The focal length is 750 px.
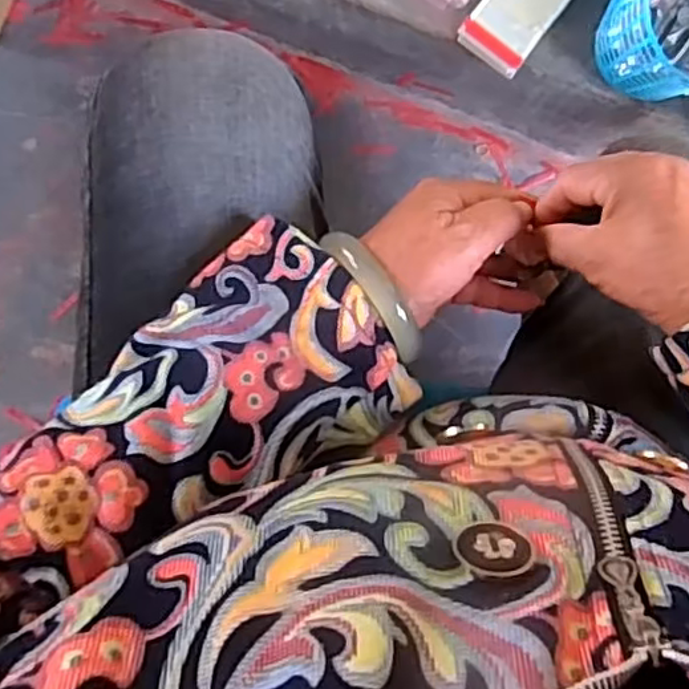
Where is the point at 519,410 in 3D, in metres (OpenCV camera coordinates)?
(0.084, 0.029, 0.356)

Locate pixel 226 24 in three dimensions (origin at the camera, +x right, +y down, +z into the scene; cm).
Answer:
(-13.2, -36.7, 82.4)

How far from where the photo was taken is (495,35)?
2.150 feet

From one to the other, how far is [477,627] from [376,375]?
0.486ft

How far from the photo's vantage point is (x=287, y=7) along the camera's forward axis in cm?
72.3

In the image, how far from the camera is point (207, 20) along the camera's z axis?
832 mm

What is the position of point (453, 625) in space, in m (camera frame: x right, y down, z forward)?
(0.031, 0.074, 0.218)

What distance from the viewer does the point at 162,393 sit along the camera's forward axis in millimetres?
328

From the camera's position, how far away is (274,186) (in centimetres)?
37.5

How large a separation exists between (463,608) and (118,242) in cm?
24.5

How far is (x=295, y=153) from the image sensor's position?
38.7 centimetres

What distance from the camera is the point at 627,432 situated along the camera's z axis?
1.164 feet

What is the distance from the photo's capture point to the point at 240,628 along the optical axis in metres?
0.219

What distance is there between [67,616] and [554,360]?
0.348m

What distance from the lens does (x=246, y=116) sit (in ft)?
1.202

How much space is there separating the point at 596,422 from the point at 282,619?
19.6 centimetres

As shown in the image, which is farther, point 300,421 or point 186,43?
point 186,43

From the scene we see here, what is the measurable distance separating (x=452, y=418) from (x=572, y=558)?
0.130 metres

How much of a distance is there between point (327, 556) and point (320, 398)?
0.109 m
